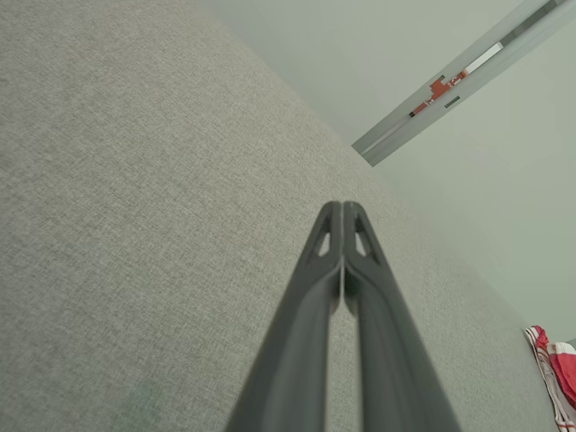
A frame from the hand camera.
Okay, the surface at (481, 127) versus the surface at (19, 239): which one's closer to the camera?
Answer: the surface at (19, 239)
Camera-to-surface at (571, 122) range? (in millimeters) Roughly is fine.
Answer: 639 millimeters
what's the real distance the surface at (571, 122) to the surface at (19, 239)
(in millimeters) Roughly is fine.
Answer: 890 millimeters
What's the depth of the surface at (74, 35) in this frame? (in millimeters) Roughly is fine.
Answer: 244 millimeters
